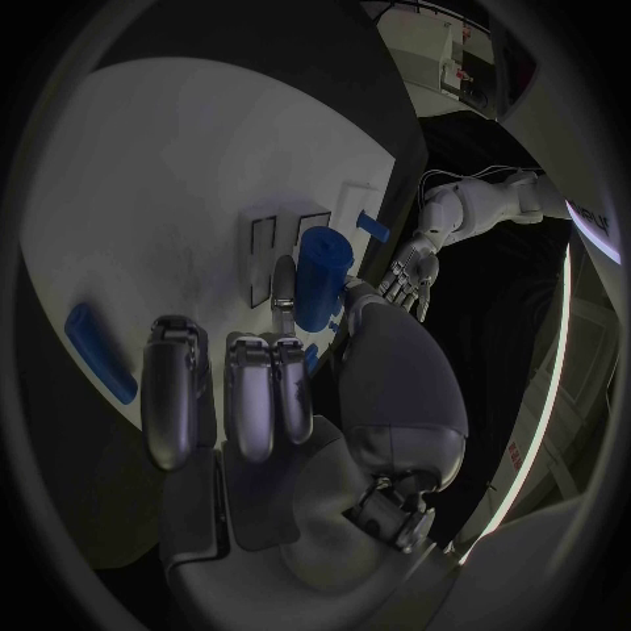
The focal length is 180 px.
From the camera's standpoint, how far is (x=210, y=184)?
0.233 feet

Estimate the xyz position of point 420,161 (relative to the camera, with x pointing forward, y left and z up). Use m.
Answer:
(0.376, -0.310, 0.352)

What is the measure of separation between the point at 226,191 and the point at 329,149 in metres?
0.092

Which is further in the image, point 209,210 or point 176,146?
point 209,210

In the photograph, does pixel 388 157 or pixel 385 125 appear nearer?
pixel 385 125

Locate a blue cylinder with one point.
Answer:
[320,278]

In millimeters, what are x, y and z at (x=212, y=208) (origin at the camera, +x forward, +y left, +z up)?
(78, 52, 45)

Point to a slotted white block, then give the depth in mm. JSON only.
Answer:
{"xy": [263, 243], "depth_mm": 108}

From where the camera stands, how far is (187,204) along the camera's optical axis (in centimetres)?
6.6

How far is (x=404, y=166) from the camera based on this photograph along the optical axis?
29.2 cm

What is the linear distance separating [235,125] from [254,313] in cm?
11.6

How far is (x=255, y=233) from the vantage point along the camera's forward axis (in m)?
0.099

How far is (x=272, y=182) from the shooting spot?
10.0 cm

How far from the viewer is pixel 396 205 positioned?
374 millimetres

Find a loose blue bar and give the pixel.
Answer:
(99, 352)

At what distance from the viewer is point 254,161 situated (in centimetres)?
8.3

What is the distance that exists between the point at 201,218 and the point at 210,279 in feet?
0.105

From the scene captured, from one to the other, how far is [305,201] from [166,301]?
11.5 centimetres

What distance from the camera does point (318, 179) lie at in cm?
13.2

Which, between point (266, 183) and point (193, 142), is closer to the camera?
point (193, 142)
